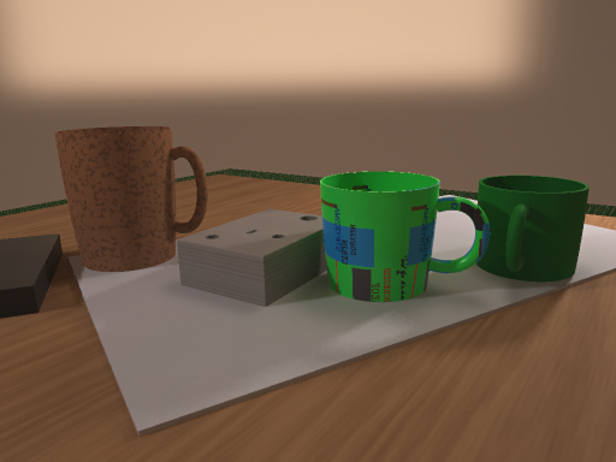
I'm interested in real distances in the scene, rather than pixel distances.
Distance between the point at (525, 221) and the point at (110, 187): 0.330 m
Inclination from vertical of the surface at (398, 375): 90 degrees
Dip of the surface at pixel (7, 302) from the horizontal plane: 90 degrees
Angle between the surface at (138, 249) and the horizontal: 84 degrees
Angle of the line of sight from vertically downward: 74 degrees
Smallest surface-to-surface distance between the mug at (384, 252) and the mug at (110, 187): 0.120 m
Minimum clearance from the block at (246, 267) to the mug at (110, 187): 0.032 m
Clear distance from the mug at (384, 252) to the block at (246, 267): 0.007 m
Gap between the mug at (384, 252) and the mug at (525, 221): 0.013 m
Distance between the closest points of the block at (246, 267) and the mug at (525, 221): 0.112 m
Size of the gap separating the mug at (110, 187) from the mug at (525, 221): 0.238 m
